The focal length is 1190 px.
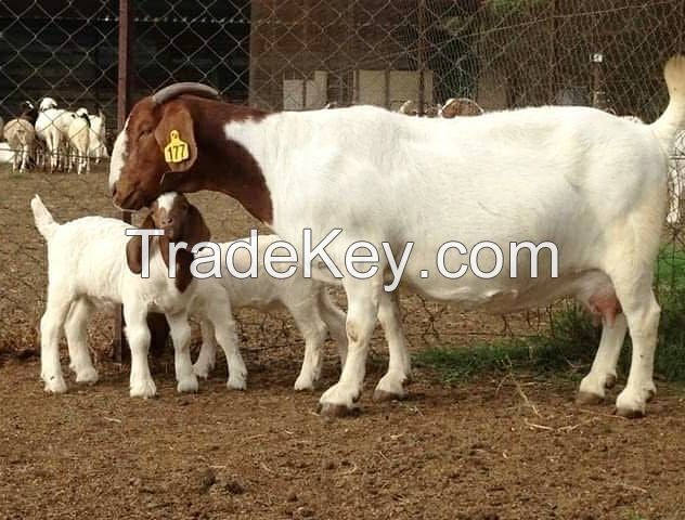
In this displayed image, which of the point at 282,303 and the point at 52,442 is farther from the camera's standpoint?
the point at 282,303

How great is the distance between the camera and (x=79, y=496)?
159 inches

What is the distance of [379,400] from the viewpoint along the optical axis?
5.49 meters

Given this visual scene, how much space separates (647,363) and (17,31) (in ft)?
69.6

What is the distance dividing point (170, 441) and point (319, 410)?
0.74m

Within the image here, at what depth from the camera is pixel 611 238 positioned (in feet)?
16.8

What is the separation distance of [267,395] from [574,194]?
174cm

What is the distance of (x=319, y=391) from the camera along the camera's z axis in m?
5.75

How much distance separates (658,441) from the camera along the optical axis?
4785 mm

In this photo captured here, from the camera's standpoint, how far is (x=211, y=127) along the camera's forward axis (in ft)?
17.3

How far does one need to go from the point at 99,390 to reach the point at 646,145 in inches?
111

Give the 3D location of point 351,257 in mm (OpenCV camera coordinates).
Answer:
(39, -12, 5062)

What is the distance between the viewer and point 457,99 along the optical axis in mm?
8844

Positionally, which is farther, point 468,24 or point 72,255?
point 468,24

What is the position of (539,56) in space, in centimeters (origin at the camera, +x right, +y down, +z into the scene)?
(127, -132, 770)

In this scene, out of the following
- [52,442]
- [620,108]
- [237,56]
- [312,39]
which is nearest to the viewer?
[52,442]

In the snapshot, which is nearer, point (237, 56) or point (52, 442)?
point (52, 442)

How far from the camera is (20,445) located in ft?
15.5

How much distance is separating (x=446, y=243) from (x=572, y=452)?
1.07m

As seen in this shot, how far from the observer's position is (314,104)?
35.4 feet

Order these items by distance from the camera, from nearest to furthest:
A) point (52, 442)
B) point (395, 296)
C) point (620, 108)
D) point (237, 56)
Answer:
point (52, 442)
point (395, 296)
point (620, 108)
point (237, 56)

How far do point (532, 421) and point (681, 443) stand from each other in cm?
62

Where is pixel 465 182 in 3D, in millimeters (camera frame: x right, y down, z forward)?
(532, -335, 5145)
